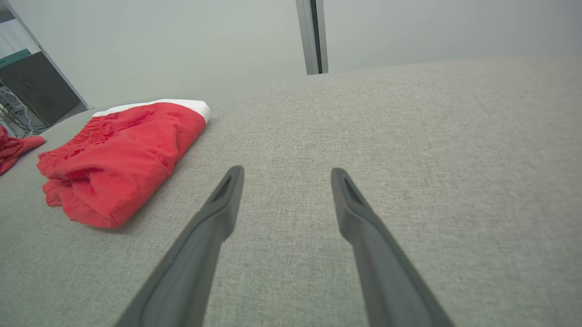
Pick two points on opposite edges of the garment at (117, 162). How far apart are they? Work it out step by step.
Physical size ≈ 16.8 cm
Edge pixels: (60, 205), (200, 101)
Size in pixels = sqrt((200 - 60)^2 + (205 - 101)^2) = 174 px
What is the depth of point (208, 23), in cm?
61.7
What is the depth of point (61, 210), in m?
0.220
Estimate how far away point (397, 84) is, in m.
0.278
